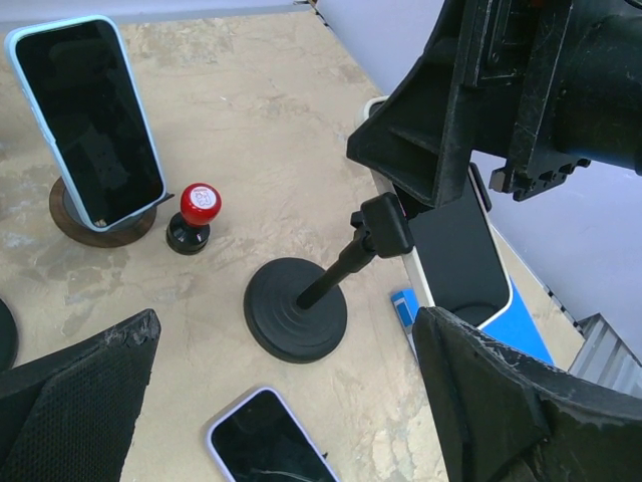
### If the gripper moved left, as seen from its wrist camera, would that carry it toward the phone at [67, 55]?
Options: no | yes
yes

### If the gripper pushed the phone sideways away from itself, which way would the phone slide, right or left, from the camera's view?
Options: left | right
left

